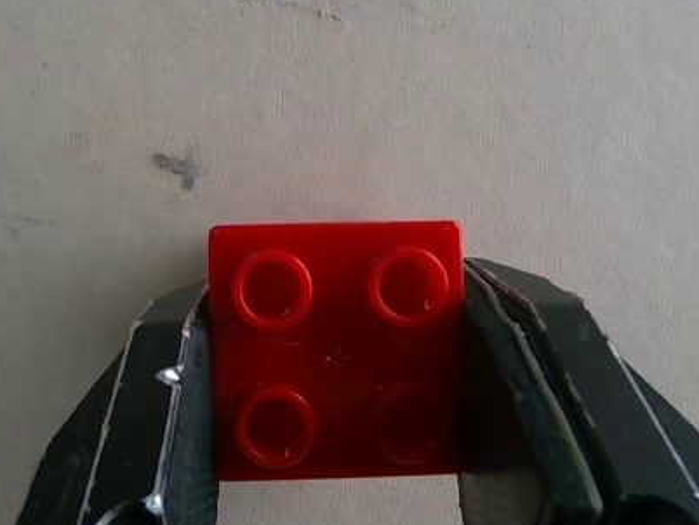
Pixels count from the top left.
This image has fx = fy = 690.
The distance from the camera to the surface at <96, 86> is 11.2 cm.
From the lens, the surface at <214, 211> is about 11.4 cm away.
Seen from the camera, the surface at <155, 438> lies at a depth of 6.4 cm.
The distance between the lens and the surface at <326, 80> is 11.9 cm.
